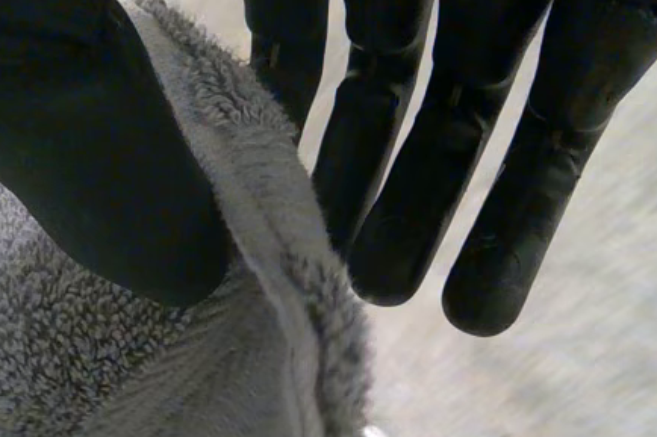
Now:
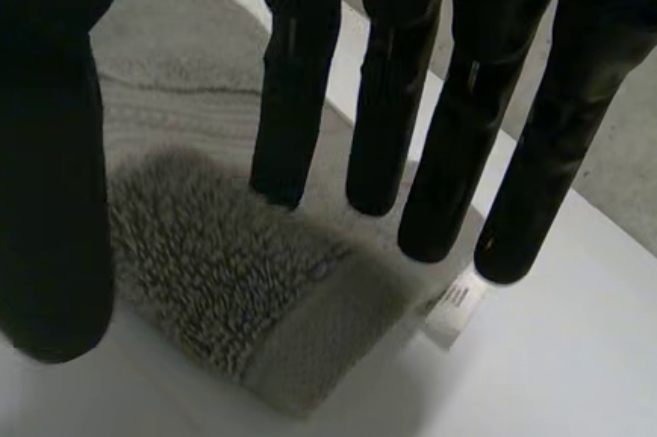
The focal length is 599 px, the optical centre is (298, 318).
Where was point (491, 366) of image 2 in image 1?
out of view
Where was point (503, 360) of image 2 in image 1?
out of view
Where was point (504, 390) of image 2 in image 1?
out of view
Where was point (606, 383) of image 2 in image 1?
out of view
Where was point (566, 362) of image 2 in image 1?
out of view
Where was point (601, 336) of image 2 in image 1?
out of view
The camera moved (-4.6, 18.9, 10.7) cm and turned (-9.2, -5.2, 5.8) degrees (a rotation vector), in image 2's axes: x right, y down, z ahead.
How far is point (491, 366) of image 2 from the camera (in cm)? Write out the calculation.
In image 1: out of view, so can't triangulate
Depth ≈ 30.2 cm
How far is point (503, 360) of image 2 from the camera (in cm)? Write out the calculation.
In image 1: out of view, so can't triangulate
Depth ≈ 31.1 cm
